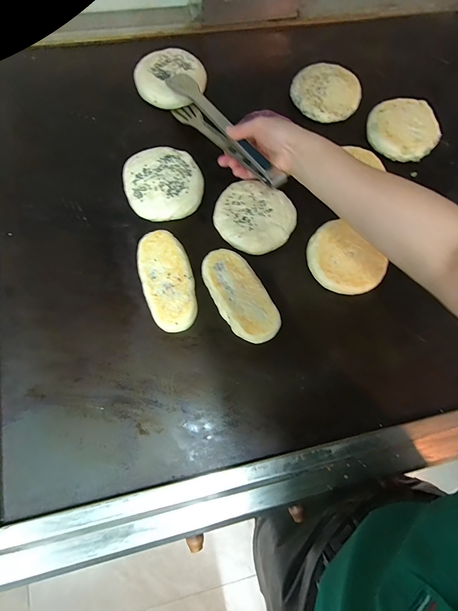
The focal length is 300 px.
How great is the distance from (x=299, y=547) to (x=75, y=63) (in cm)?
95.1

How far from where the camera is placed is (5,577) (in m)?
0.342

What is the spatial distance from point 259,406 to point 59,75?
64.2 cm

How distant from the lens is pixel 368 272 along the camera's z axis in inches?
17.78

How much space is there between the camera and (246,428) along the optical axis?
15.97 inches

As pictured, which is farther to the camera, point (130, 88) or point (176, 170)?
point (130, 88)

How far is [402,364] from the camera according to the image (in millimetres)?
449

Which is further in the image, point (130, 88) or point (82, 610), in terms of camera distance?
point (82, 610)

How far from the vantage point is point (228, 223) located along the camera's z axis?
0.462 metres

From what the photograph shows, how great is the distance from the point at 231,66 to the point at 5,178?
475 millimetres

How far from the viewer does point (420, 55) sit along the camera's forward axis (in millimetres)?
608

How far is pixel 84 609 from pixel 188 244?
4.827 feet

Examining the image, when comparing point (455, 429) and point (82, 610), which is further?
point (82, 610)

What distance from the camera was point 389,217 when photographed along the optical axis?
1.061 ft

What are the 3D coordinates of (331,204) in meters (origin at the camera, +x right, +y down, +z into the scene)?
(0.127, -0.126, 0.377)

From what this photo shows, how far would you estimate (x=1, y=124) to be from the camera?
1.623ft

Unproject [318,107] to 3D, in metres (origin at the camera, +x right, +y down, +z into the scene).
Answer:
(0.158, -0.350, 0.539)

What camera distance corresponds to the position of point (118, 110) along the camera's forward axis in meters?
0.529

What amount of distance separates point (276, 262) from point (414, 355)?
0.809 ft

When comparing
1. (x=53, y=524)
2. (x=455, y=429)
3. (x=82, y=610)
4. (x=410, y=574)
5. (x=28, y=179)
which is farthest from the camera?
(x=82, y=610)

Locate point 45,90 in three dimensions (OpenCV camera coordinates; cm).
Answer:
(-30.9, -36.3, 51.4)

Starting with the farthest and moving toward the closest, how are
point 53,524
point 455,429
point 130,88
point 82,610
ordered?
1. point 82,610
2. point 130,88
3. point 455,429
4. point 53,524

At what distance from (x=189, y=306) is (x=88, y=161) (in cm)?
30.0
